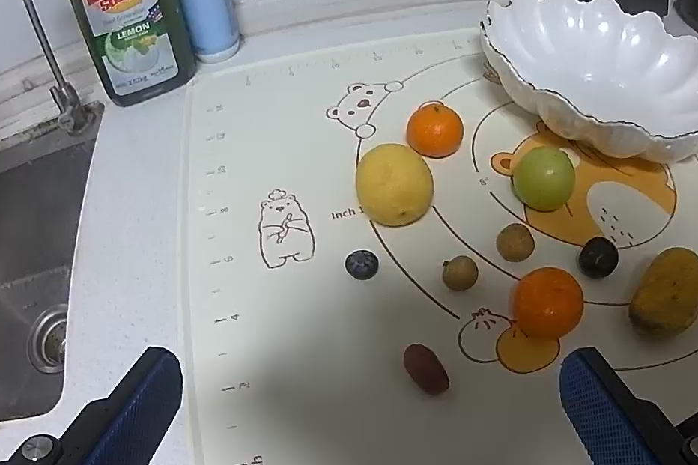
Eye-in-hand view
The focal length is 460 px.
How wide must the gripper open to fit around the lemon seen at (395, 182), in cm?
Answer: Probably around 5.3 centimetres.
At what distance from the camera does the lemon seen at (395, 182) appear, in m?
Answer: It's about 0.302 metres away.
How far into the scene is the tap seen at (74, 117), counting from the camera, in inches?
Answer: Roughly 18.0 inches from the viewpoint.
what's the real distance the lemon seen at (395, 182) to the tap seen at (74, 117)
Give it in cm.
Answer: It's about 41.1 centimetres.
